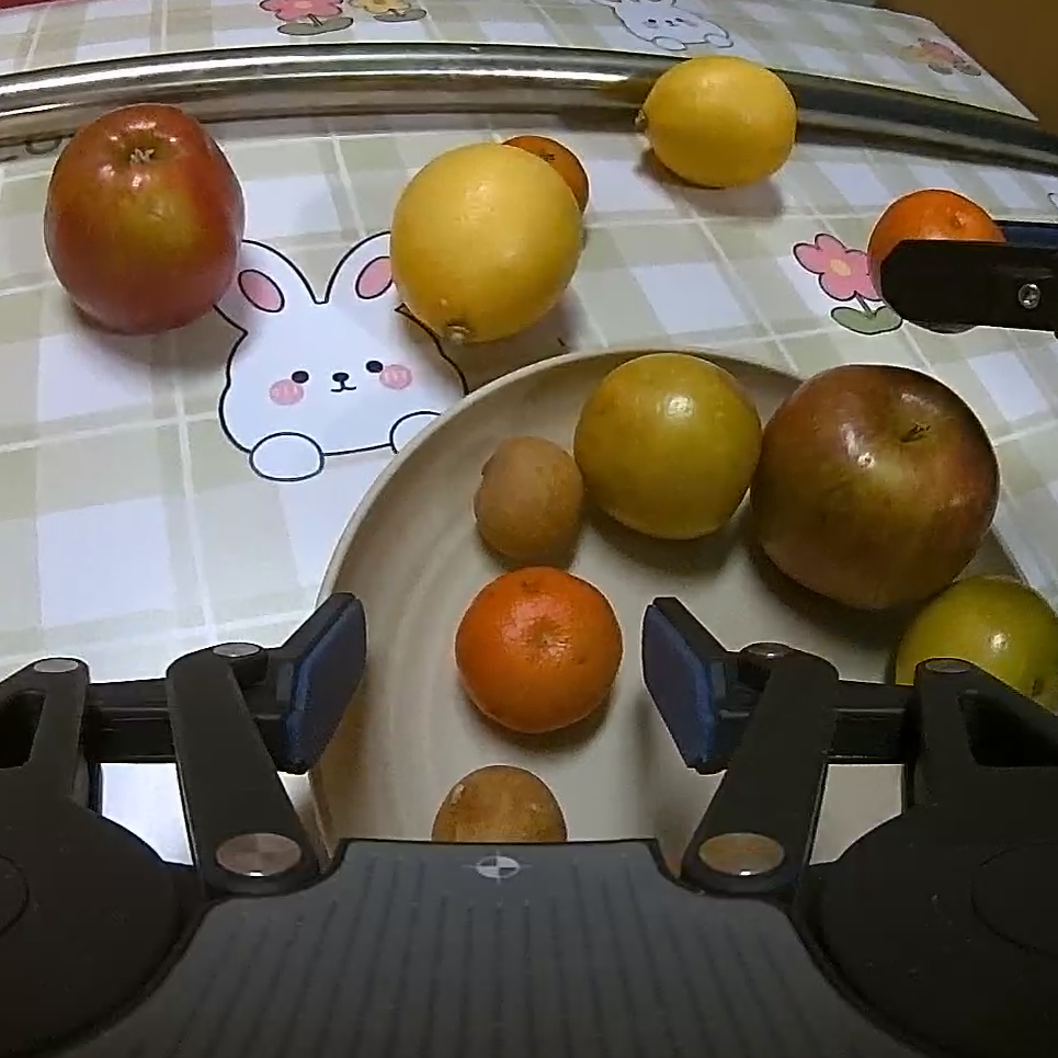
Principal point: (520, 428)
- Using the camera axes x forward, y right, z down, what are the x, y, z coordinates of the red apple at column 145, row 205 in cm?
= (19.3, -9.1, -5.5)
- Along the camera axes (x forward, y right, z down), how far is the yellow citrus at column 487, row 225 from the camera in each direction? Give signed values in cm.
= (21.4, -0.3, -5.1)
